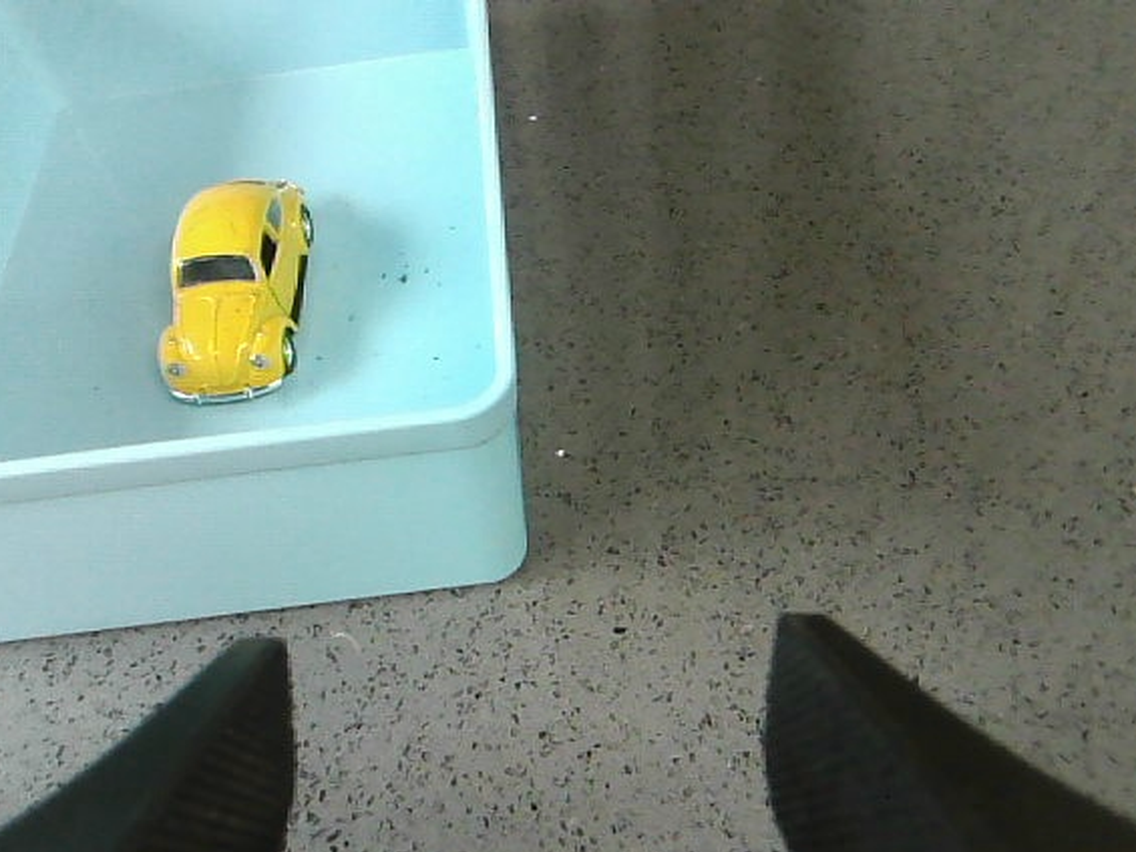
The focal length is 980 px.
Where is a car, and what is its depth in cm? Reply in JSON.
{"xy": [244, 232], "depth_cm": 36.9}
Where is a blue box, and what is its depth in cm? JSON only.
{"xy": [83, 501], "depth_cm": 24.9}
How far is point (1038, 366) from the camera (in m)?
0.347
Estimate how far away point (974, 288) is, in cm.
37.1
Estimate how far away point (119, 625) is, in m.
0.317
